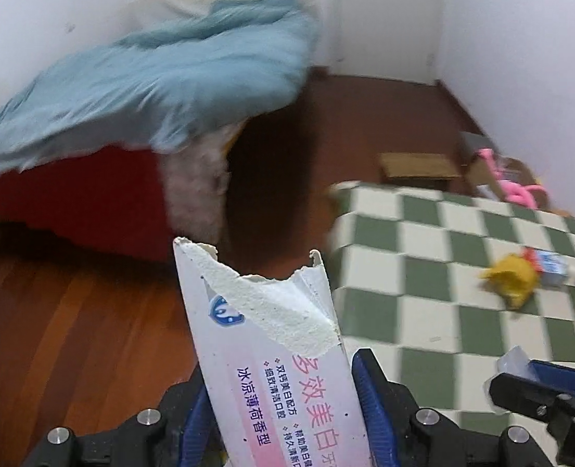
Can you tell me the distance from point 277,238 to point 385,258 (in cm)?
65.8

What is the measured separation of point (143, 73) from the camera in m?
0.94

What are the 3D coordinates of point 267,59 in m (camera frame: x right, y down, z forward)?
(-0.070, -0.617, 1.007)

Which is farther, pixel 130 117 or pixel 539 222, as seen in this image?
pixel 130 117

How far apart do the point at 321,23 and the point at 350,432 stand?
2.69 metres

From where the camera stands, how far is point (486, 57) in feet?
4.56

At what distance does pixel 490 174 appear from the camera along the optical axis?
104.7cm

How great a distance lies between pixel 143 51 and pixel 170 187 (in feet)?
4.04

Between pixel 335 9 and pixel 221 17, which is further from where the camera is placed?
pixel 335 9

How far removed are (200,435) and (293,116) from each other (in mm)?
1853

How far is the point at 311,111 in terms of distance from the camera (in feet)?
6.03

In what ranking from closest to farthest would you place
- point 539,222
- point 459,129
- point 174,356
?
point 539,222, point 174,356, point 459,129

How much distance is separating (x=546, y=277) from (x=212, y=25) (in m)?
1.90

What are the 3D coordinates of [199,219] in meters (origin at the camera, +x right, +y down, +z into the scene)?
(-0.221, -0.039, 0.787)

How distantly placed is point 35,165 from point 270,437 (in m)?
1.06

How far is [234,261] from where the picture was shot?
1010mm

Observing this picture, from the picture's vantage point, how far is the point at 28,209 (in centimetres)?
89.4

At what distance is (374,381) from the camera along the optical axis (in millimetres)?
89

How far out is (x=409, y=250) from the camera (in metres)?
0.45

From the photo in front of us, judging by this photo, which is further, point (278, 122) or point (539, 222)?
point (278, 122)

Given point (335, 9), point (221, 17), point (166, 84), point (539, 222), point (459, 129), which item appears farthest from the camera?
point (335, 9)

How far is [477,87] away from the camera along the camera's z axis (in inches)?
61.92

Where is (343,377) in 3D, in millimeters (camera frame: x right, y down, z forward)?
(18, 45, 93)
